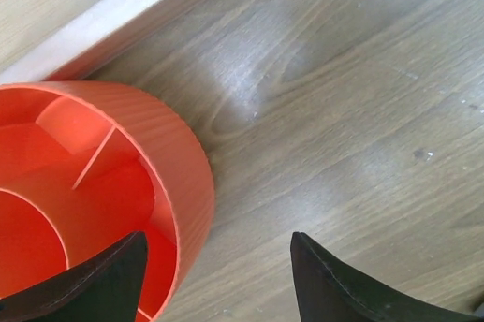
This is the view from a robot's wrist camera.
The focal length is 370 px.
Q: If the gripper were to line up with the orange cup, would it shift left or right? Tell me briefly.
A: Left, that's it.
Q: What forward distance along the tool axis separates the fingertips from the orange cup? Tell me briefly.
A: About 0.052 m along the axis.
